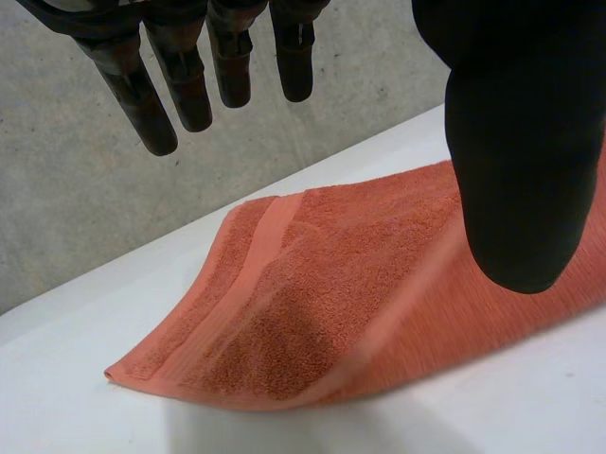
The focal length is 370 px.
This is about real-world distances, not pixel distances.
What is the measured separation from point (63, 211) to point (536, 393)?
2.034 feet

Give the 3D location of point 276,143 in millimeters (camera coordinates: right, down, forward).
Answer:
(-49, -158, 675)

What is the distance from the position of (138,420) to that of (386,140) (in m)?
0.581

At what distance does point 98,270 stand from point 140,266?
0.406ft

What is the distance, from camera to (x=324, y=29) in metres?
0.667

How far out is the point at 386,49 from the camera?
727mm

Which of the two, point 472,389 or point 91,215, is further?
point 91,215

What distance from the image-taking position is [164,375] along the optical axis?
24.5cm

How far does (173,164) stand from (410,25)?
1.763ft

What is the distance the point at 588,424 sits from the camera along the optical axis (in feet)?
0.470

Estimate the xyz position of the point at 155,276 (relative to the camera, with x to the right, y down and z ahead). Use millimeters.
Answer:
(-178, 56, 445)

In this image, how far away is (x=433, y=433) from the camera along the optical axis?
0.524ft

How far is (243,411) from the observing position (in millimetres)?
204

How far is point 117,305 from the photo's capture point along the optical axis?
0.408 m

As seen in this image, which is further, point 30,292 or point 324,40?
point 324,40

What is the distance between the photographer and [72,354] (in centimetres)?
33.6

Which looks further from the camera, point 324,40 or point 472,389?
point 324,40
